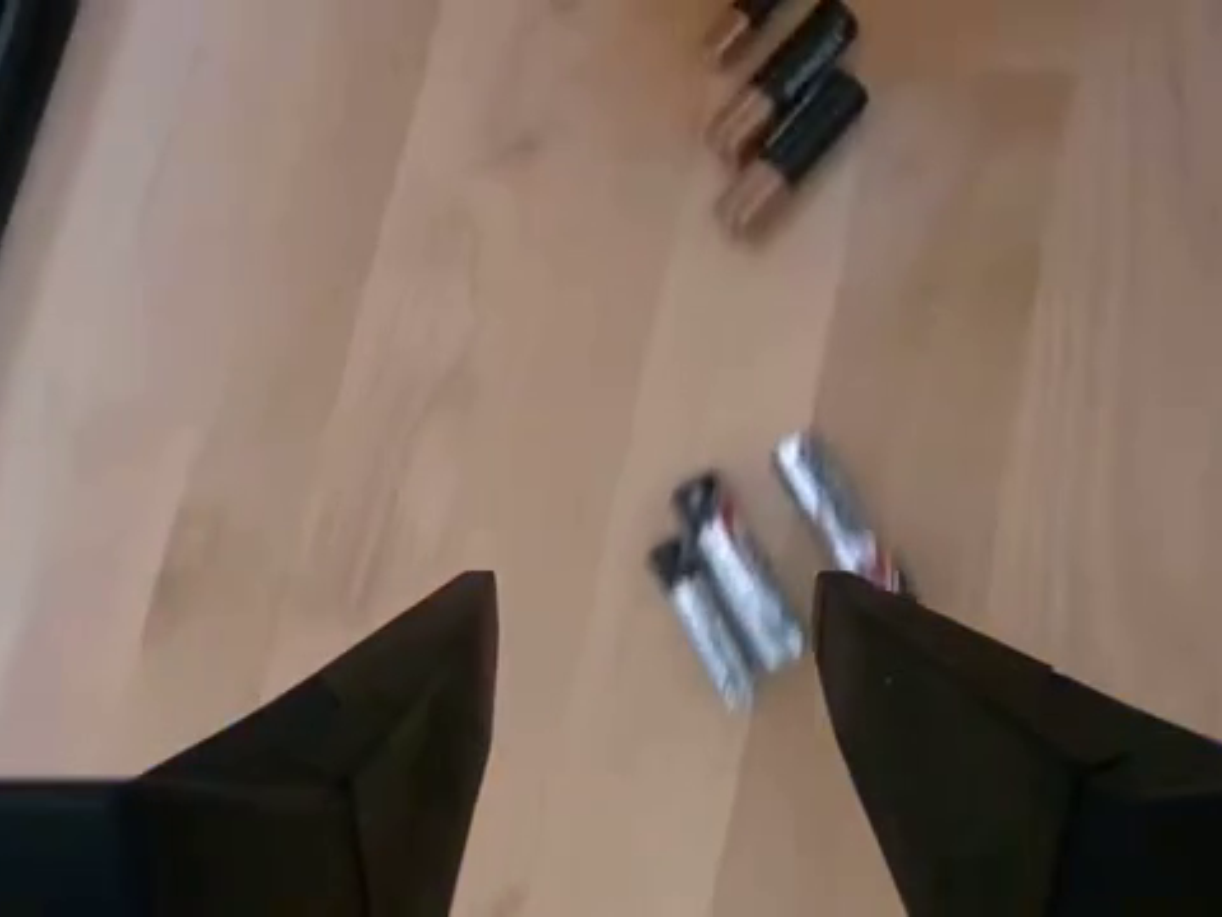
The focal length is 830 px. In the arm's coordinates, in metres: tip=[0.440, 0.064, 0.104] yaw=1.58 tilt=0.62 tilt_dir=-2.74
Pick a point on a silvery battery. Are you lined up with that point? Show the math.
Silvery battery: at (729, 551)
Spot straight below the gripper: (743, 628)
Gap right in the picture ≈ -0.003 m
Gap up in the picture ≈ 0.019 m
Picture right, in the arm's axes = (cos(yaw), sin(yaw)) = (cos(1.58), sin(1.58)) = (-0.009, 1.000)
Picture up, in the arm's axes = (-sin(yaw), cos(yaw)) = (-1.000, -0.009)
Move = gap right × picture right + gap up × picture up = -0.003 × (-0.009, 1.000) + 0.019 × (-1.000, -0.009) = (-0.019, -0.003) m
Target = tip + move = (0.440, 0.064) + (-0.019, -0.003) = (0.421, 0.061) m
Length of the move = √((-0.019)² + (-0.003)²) = 0.019 m
Lined up (within 0.02 m)? 0.019 < 0.02, so yes
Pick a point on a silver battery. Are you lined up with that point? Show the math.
Silver battery: at (813, 480)
Spot straight below the gripper: (743, 628)
Gap right in the picture ≈ 0.018 m
Gap up in the picture ≈ 0.036 m
Picture right, in the arm's axes = (cos(yaw), sin(yaw)) = (cos(1.58), sin(1.58)) = (-0.009, 1.000)
Picture up, in the arm's axes = (-sin(yaw), cos(yaw)) = (-1.000, -0.009)
Move = gap right × picture right + gap up × picture up = 0.018 × (-0.009, 1.000) + 0.036 × (-1.000, -0.009) = (-0.036, 0.018) m
Target = tip + move = (0.440, 0.064) + (-0.036, 0.018) = (0.404, 0.082) m
Length of the move = √((-0.036)² + 0.018²) = 0.040 m
Lined up (within 0.02 m)? 0.040 ≥ 0.02, so no
